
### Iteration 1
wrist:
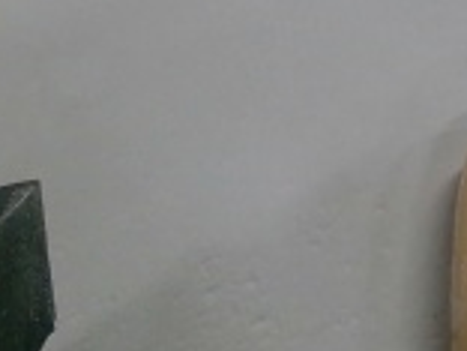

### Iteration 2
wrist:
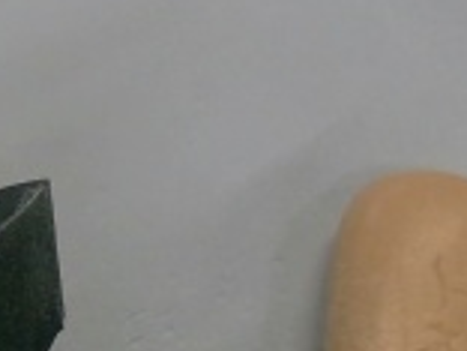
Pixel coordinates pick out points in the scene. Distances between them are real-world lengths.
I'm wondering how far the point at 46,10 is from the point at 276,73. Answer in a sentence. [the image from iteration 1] It's about 6.0 cm.
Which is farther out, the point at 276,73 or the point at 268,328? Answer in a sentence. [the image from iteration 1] The point at 276,73 is further.
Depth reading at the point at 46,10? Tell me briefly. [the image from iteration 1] 16.8 cm or so.
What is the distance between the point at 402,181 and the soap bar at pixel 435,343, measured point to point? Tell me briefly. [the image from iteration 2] Approximately 4.7 cm.
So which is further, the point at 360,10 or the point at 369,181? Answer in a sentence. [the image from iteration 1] My answer is the point at 360,10.
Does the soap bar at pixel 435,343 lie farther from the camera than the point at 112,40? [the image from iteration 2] No.
